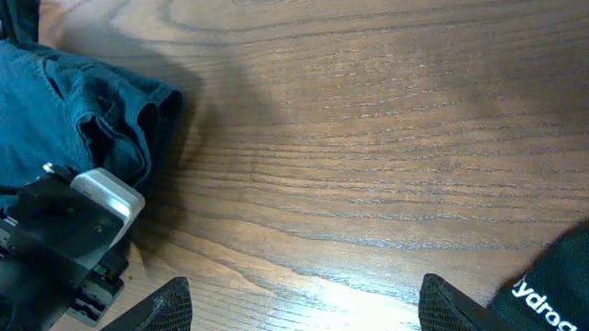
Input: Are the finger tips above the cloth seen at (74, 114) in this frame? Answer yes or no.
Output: no
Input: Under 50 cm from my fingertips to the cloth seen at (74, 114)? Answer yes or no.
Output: yes
